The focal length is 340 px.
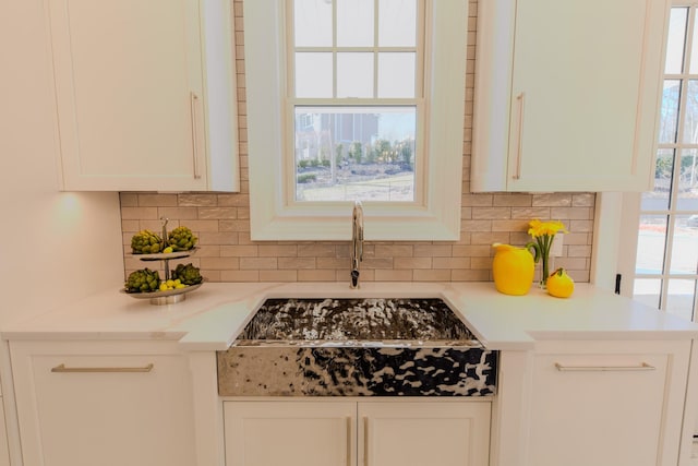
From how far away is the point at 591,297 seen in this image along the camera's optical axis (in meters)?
1.42

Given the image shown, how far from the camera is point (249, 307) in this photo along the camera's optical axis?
4.31 ft

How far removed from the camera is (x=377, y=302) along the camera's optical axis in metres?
1.52

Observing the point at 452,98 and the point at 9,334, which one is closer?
the point at 9,334

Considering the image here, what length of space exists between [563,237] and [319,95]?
1.32 m

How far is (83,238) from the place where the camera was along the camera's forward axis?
1.40 m

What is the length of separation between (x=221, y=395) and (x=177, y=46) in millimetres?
1207

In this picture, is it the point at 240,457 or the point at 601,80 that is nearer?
the point at 240,457

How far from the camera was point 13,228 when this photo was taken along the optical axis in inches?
43.4

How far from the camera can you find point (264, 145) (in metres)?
1.52

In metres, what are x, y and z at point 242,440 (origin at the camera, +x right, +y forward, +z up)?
(-0.32, 1.04, -0.63)

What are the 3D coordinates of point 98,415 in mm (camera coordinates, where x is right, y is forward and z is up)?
(-810, 1109, -589)

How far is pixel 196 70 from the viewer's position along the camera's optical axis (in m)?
1.26

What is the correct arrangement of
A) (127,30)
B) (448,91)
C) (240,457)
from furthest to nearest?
(448,91) > (127,30) > (240,457)

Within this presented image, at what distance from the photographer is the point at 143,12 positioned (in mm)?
1228

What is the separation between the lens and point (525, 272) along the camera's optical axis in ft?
4.72

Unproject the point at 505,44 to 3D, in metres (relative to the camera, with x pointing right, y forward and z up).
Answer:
(0.58, 1.27, 0.70)

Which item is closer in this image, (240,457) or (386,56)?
(240,457)

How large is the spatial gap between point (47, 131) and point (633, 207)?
2.46m

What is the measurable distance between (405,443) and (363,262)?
0.80 meters

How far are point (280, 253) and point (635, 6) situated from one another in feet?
5.53

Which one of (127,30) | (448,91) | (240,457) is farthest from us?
(448,91)

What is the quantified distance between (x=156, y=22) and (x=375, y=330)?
1388 mm
